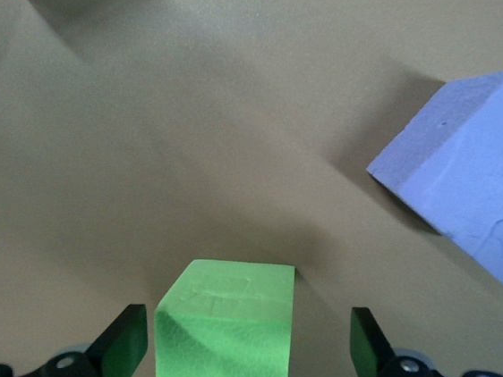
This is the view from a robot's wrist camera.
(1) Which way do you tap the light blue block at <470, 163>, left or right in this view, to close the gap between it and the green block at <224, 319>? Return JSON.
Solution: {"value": "left"}
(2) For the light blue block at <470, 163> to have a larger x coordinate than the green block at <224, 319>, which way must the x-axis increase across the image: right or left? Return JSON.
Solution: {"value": "right"}
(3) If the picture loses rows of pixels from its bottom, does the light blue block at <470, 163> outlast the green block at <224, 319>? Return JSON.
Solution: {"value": "yes"}
